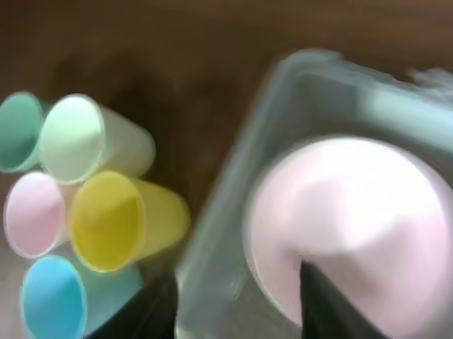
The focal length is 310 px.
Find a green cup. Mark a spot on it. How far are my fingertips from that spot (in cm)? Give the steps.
Where the fingertips would meet: pixel (230, 280), depth ≈ 9.5 cm
Green cup: pixel (17, 123), depth ≈ 32.1 cm
Forward = object depth - fingertip depth = 32.1 - 9.5 = 22.6 cm
Right of the fingertips ≈ -22.6 cm
Down from the fingertips ≈ -8.2 cm
Distance = √(forward² + right² + down²) = √(22.6² + (-22.6)² + (-8.2)²) = 33.0 cm
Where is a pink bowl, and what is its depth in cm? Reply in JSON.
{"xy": [354, 211], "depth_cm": 19.1}
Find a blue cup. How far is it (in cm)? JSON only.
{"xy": [69, 299], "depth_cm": 28.2}
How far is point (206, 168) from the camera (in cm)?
30.5
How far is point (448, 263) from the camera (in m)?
0.167
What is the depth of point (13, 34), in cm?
45.8
